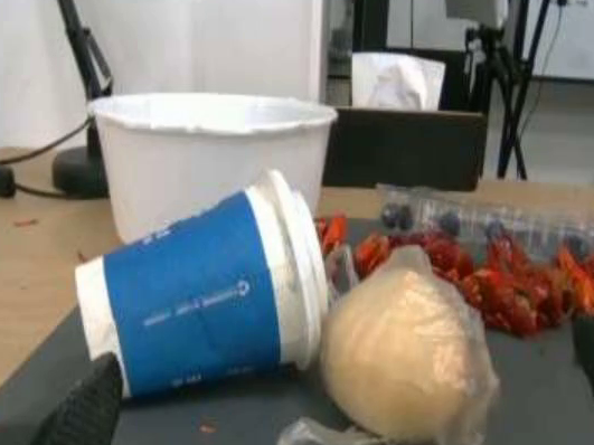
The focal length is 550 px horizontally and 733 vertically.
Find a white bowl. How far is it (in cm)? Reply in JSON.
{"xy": [181, 151], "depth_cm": 41.4}
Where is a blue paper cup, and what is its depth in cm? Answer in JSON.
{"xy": [215, 296], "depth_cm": 27.9}
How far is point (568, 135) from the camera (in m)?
2.656
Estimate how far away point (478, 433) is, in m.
0.258
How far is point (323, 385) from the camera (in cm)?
29.4
